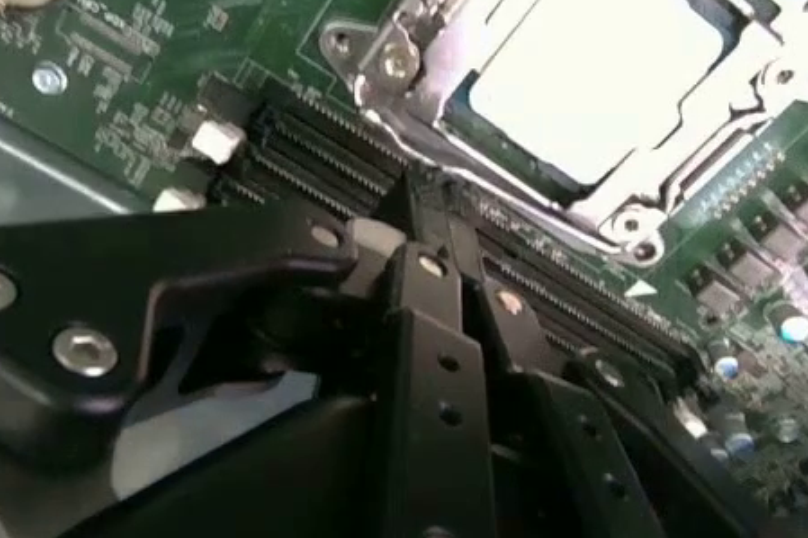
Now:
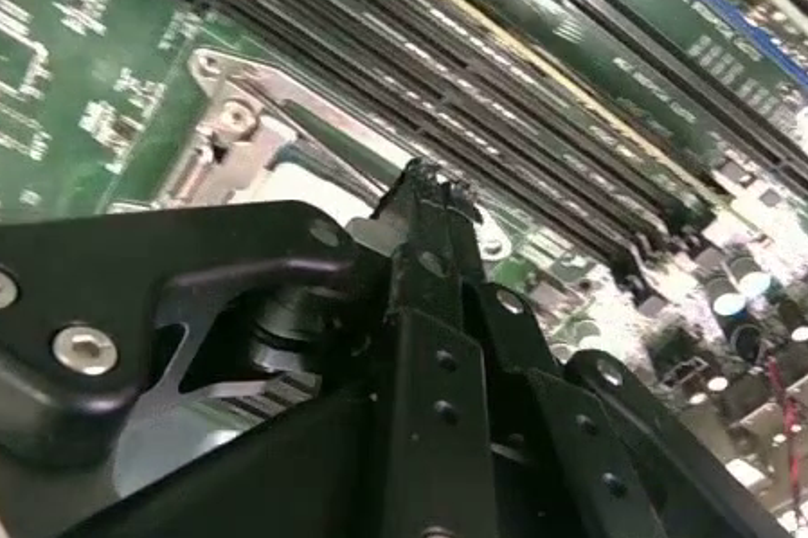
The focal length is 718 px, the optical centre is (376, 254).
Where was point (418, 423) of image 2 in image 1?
on the gripper
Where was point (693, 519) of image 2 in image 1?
on the gripper
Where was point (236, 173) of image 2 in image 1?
out of view
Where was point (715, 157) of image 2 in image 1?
out of view
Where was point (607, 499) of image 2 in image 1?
on the gripper
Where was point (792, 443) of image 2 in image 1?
out of view
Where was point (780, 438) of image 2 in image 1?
out of view
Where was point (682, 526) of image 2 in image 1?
on the gripper
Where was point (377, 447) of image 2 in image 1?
on the gripper
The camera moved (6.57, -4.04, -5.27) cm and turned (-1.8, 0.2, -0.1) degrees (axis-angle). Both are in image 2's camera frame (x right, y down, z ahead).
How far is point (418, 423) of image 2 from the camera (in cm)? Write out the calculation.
Match in image 1: it moves with the camera, so can't triangulate
Depth by eye ≈ 7.8 cm
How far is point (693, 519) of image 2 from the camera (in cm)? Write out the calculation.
Match in image 1: it moves with the camera, so can't triangulate
Depth by eye ≈ 9.6 cm
